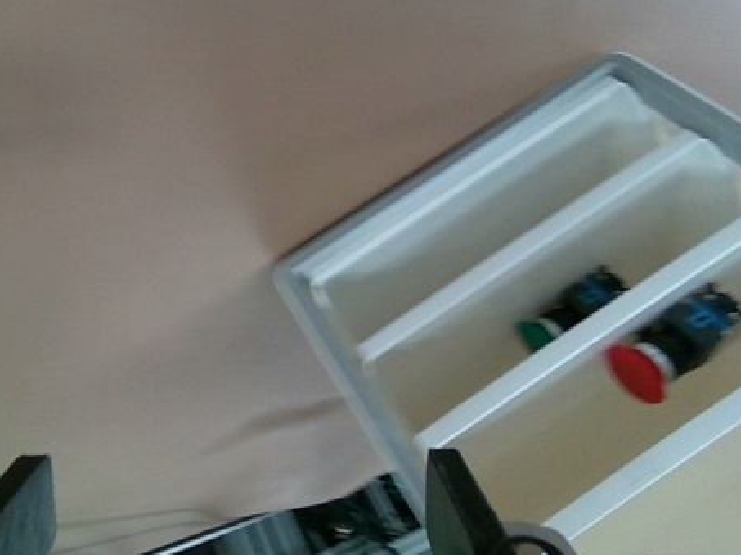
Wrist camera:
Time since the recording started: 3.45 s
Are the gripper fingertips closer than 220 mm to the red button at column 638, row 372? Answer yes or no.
no
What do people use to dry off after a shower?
A towel
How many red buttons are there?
Just one
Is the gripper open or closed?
The gripper is open.
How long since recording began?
3.45 s
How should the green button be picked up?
Grip its body gently, avoiding the divider walls
